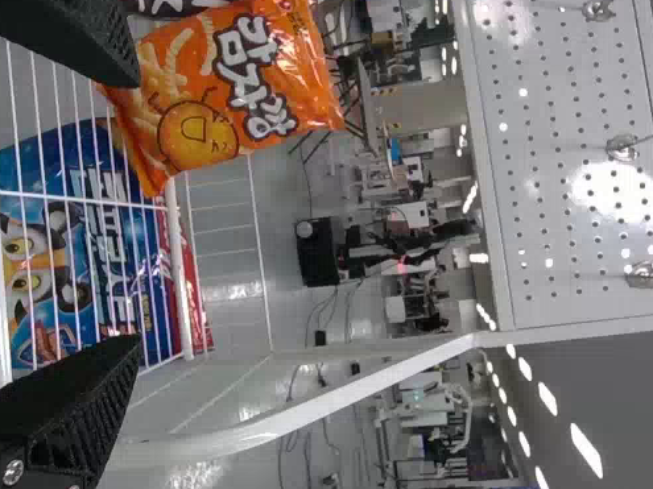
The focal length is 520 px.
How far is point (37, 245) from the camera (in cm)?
51.6
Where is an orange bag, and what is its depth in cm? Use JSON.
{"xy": [235, 74], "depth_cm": 50.3}
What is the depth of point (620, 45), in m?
0.52
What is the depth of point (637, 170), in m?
0.50
